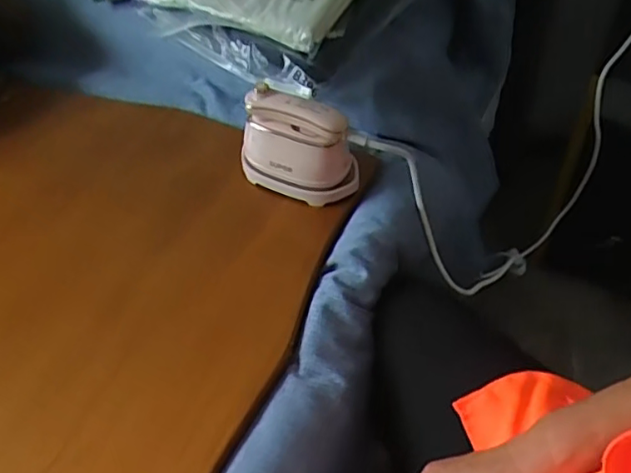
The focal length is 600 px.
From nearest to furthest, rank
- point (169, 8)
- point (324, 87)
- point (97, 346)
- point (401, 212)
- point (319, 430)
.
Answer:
point (319, 430) < point (97, 346) < point (401, 212) < point (324, 87) < point (169, 8)

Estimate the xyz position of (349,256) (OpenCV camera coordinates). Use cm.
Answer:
(3.8, 2.3, 67.0)

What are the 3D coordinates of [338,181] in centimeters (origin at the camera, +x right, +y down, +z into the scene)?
(2.8, -6.6, 72.2)

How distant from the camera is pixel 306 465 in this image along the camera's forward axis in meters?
0.540

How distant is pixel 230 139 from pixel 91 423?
1.336ft

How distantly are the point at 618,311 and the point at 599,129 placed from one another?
462mm

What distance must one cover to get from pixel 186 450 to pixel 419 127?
492 mm

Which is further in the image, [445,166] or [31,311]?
[445,166]

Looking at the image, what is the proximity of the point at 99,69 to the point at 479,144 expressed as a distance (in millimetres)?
659

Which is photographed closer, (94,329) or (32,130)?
(94,329)

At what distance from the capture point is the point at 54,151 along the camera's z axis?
0.818 metres

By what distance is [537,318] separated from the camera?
1.208 metres

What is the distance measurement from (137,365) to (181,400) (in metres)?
0.063

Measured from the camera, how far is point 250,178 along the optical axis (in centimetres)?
76.3

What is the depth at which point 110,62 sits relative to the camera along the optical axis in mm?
1020

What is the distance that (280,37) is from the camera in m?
0.815

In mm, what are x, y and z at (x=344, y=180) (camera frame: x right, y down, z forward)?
(35, -69, 731)

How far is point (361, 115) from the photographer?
779 mm

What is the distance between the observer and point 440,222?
2.488 ft

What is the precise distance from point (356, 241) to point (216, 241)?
162 mm

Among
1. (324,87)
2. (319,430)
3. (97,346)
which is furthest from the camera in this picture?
(324,87)

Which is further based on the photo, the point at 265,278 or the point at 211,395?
the point at 265,278

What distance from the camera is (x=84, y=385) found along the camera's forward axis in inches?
23.24
